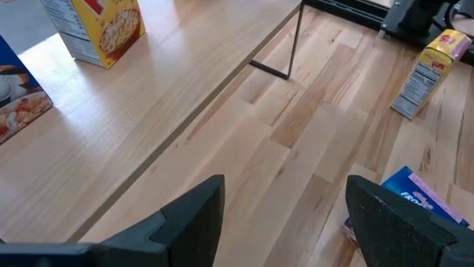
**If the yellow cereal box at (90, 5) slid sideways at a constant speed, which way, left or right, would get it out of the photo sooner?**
left

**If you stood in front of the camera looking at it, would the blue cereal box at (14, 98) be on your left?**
no

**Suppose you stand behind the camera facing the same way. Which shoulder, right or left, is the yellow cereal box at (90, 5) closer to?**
left

